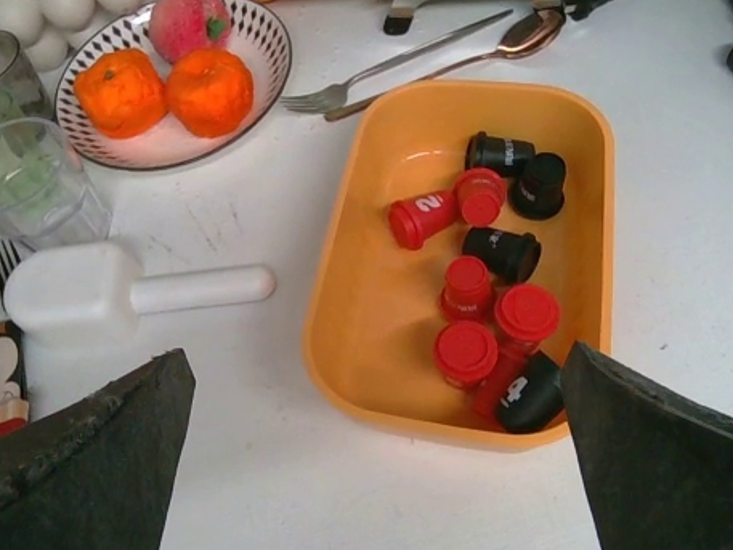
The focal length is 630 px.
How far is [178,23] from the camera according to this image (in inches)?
20.19

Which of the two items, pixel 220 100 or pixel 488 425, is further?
pixel 220 100

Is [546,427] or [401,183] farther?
[401,183]

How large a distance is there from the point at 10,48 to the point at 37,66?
0.187ft

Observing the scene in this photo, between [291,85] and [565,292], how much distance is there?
0.291 metres

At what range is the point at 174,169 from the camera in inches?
19.92

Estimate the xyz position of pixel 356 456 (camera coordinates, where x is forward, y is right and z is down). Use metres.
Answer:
(0.381, -0.006, 0.110)

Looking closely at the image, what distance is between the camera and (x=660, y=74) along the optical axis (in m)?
0.502

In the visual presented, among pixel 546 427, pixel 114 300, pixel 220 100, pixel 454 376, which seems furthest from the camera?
pixel 220 100

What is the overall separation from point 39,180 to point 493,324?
33.8 centimetres

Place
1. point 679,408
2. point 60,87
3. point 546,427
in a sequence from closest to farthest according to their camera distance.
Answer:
point 679,408 < point 546,427 < point 60,87

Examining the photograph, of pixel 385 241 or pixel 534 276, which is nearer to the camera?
pixel 534 276

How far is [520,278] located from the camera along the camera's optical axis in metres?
0.407

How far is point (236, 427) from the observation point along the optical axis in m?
0.399

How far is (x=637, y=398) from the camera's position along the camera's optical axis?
105 millimetres

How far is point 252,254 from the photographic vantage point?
1.514 feet

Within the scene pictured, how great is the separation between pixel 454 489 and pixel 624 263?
189 millimetres

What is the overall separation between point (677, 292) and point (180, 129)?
395 mm

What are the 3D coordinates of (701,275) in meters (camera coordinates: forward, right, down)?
(0.417, 0.217, 0.000)

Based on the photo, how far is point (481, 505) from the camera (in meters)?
0.360

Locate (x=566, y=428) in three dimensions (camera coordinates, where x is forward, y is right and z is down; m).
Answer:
(0.312, 0.098, 0.075)

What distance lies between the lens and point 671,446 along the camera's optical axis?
0.094 meters

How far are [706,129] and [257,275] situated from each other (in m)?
0.346
